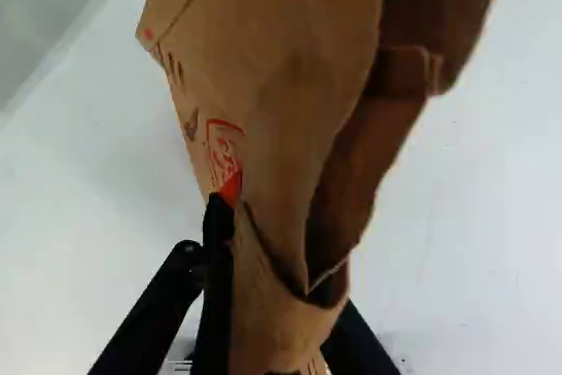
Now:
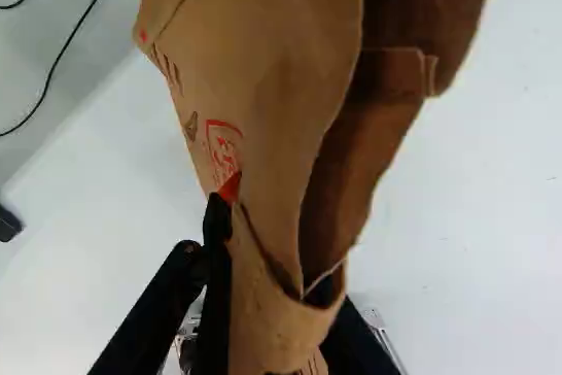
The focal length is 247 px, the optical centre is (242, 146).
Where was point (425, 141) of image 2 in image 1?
[491, 151]
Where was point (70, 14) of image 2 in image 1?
out of view
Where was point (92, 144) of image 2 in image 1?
[33, 155]
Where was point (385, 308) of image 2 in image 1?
[414, 349]
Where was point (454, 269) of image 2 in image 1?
[503, 305]
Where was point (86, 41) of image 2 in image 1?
[10, 9]
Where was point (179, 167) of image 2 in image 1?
[153, 185]
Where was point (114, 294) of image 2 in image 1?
[83, 332]
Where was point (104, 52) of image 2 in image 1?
[35, 24]
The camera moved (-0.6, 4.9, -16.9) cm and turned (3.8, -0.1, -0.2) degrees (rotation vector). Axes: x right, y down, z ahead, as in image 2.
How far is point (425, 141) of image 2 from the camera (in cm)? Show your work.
Match in image 1: (491, 151)
Lens distortion: too large to triangulate
Depth by eye: about 58.1 cm
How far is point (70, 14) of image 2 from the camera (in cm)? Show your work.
Match in image 1: out of view, so can't triangulate
Depth by eye: about 54.5 cm
